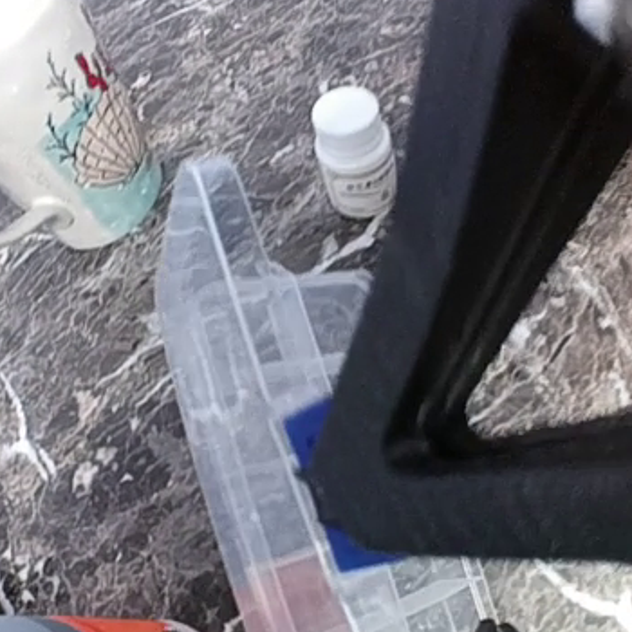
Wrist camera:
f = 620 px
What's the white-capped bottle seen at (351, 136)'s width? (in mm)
32
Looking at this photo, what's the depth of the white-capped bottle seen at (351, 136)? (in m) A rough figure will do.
0.24
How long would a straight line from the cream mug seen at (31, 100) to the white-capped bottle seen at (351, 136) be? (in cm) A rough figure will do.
13
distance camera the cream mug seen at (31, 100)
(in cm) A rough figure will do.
22
